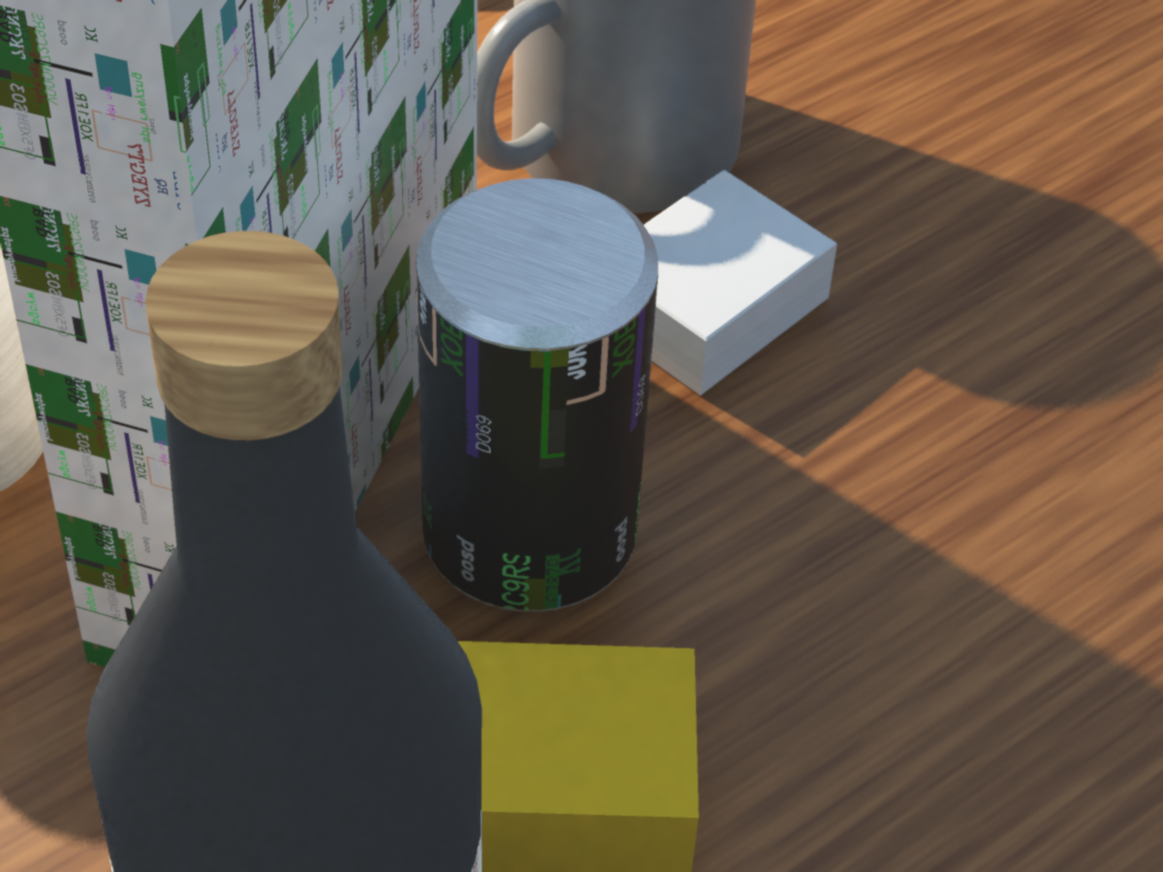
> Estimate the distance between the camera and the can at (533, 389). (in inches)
Roughly 24.6in.
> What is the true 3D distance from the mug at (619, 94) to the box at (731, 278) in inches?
Roughly 3.0in.
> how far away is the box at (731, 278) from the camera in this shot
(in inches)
Roughly 30.1in.
